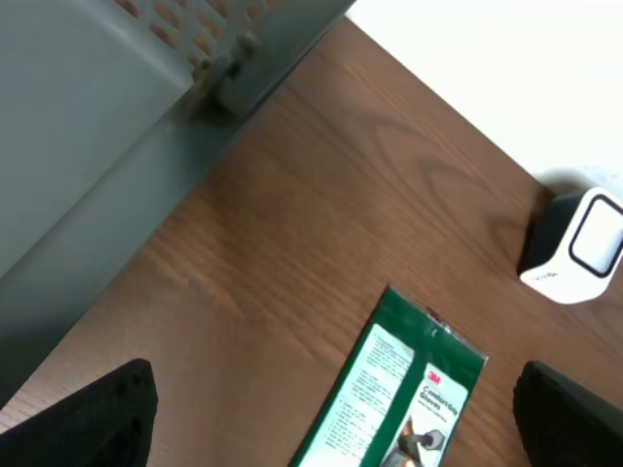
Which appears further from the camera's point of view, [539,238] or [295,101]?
[539,238]

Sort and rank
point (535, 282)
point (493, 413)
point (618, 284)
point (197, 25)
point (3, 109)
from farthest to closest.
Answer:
point (618, 284), point (535, 282), point (493, 413), point (3, 109), point (197, 25)

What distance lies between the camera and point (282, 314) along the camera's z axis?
38.7 cm

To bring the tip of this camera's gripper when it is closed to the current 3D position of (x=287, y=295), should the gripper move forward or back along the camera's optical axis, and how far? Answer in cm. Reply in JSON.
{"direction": "forward", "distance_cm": 29.7}

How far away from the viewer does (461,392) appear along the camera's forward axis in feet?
1.40

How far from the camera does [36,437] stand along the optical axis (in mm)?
63

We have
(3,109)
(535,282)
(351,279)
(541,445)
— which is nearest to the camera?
(541,445)

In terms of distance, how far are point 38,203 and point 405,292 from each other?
33.6cm

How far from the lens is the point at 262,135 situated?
417 millimetres

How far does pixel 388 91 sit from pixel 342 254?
20.7 cm

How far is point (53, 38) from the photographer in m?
0.36

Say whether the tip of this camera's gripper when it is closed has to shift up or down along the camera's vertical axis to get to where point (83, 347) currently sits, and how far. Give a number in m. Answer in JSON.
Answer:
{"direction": "down", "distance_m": 0.052}

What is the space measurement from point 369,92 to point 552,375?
438 millimetres

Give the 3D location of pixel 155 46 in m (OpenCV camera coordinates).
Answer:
(-0.135, -0.163, 0.373)

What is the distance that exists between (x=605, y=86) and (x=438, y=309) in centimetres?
28.6

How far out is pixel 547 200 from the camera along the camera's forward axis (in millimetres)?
549

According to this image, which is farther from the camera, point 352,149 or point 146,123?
point 352,149

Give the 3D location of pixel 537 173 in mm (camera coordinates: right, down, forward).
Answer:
(303, -81, 544)

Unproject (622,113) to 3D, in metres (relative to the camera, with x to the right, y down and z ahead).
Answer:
(0.328, -0.127, 0.420)

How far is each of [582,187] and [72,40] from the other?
1.929 feet

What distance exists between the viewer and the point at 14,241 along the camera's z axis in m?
0.32

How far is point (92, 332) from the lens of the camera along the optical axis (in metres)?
0.33

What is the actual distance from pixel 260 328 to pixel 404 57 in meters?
0.35

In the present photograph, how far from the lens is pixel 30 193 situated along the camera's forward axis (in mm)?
331

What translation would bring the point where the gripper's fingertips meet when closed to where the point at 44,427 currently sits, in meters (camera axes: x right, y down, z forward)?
(-0.045, -0.005, -0.029)

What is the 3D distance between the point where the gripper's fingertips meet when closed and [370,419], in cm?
32.4
